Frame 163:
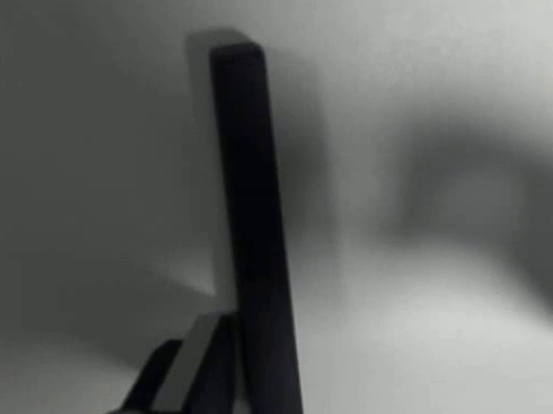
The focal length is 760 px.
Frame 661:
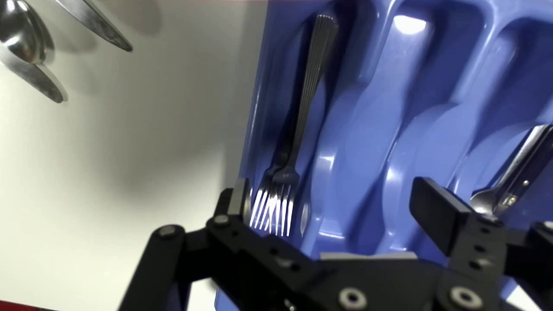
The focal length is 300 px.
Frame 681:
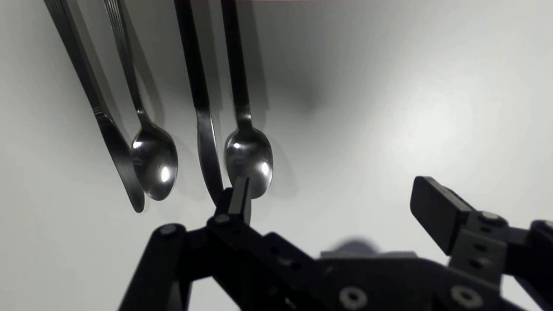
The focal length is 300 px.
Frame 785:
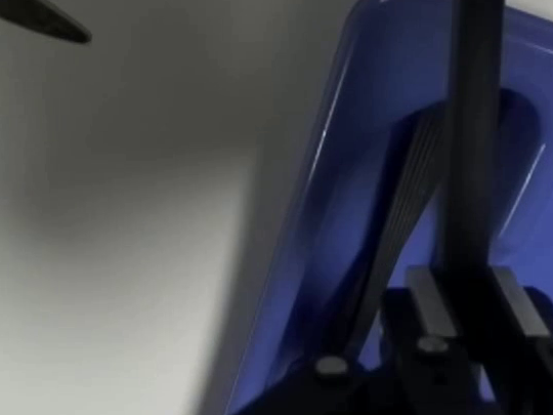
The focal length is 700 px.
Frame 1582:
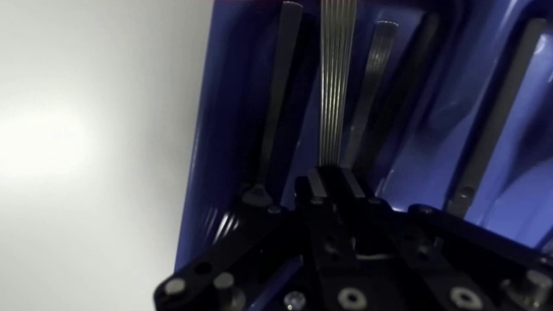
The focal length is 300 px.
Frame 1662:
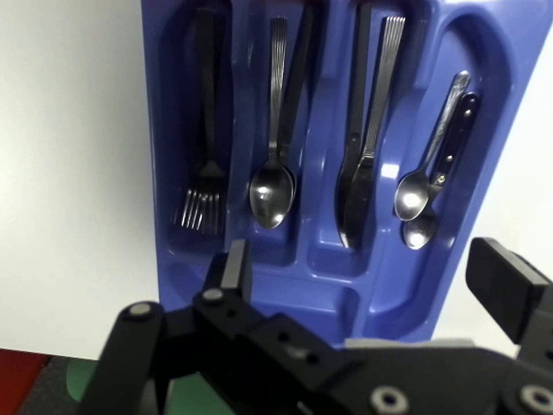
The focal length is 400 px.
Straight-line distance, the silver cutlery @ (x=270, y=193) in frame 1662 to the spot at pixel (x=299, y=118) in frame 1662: seventy-five millimetres.
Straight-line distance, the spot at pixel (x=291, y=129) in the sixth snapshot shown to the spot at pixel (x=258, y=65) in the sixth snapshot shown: sixty-three millimetres.
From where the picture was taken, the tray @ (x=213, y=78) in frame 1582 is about one hundred eighty-four millimetres away.
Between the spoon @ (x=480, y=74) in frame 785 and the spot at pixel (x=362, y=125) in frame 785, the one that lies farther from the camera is the spot at pixel (x=362, y=125) in frame 785.
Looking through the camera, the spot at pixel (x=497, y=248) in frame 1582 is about ninety-eight millimetres away.
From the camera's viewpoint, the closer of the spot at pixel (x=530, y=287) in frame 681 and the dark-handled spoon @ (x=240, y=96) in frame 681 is the spot at pixel (x=530, y=287) in frame 681.
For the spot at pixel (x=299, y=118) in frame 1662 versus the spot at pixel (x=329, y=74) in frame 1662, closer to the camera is the spot at pixel (x=329, y=74) in frame 1662.
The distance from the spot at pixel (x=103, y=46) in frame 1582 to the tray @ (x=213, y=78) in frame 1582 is one hundred twenty-seven millimetres.
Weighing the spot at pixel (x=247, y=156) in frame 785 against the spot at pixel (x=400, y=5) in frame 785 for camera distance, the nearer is the spot at pixel (x=400, y=5) in frame 785.
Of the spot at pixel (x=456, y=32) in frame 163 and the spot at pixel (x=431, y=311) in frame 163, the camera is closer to the spot at pixel (x=456, y=32) in frame 163.
